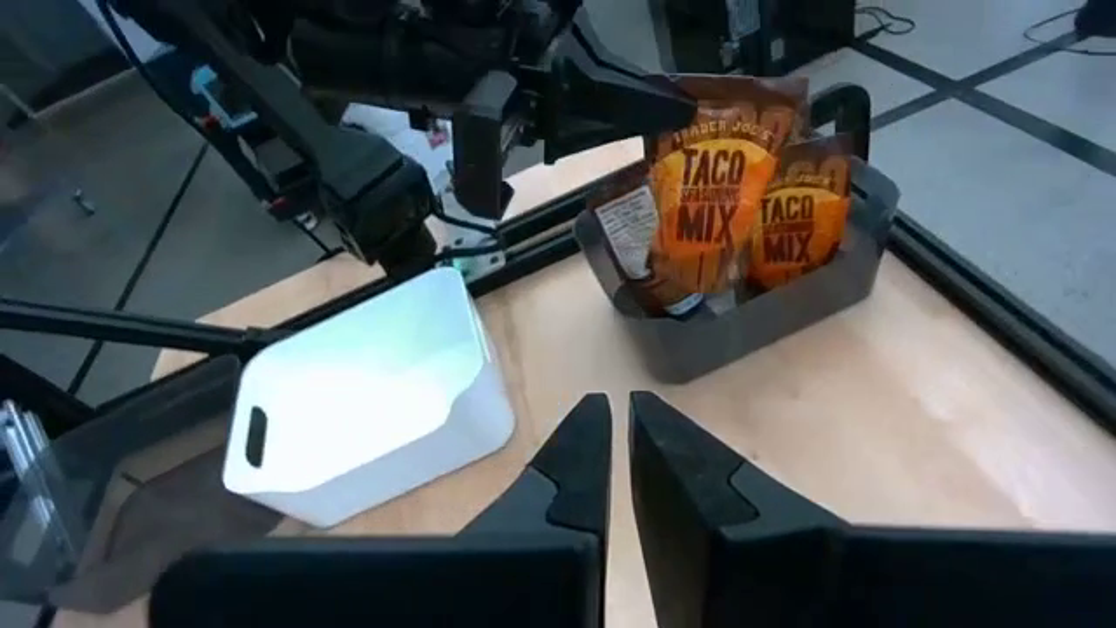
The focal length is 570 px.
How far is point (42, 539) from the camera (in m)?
0.433
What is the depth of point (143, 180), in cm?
375.6
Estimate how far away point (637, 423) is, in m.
0.090
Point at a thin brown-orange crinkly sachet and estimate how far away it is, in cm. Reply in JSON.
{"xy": [710, 159], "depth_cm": 29.8}
